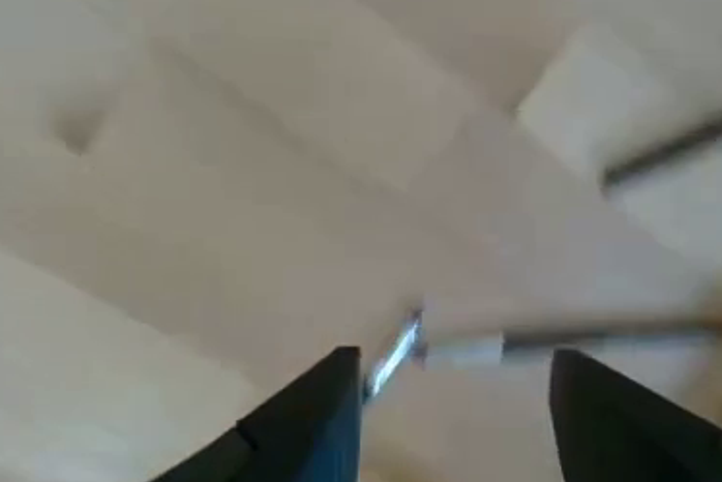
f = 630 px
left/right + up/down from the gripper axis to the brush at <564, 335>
Right 5.7 cm, down 6.4 cm
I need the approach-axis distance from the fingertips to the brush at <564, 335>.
Approximately 14.2 cm
